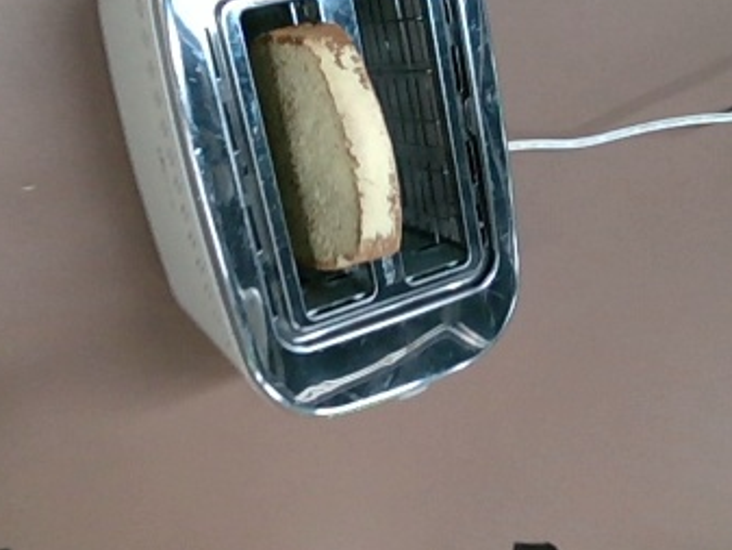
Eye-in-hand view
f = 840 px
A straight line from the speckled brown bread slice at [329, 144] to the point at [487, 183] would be 10.0 cm long.
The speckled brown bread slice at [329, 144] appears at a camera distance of 34.4 cm.
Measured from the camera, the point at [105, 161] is 50.5 cm away.
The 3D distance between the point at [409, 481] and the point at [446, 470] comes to 3.3 cm.
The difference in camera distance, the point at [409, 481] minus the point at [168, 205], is 22.9 cm.
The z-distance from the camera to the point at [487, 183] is 41.1 cm.
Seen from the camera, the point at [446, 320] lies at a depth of 41.7 cm.
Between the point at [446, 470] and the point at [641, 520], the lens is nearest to the point at [446, 470].
